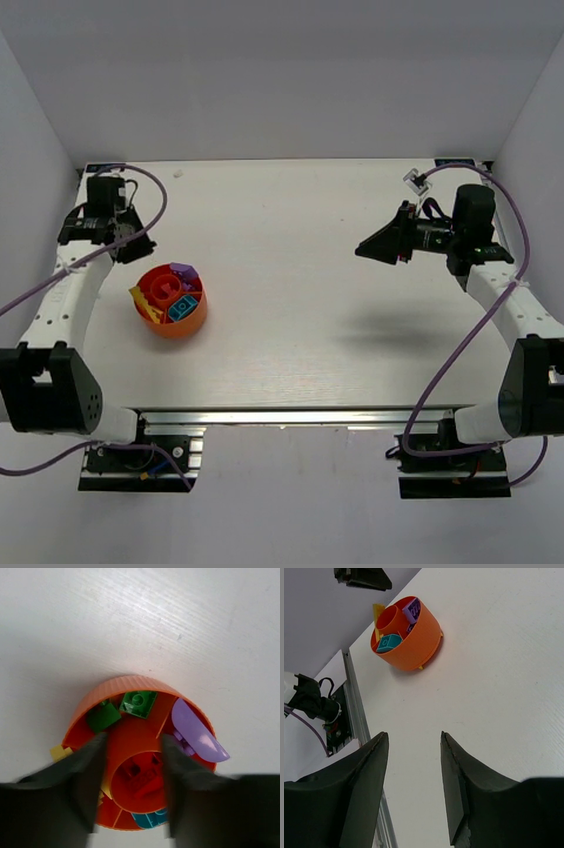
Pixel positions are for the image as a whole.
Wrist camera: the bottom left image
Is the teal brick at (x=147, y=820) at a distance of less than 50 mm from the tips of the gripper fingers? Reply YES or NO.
NO
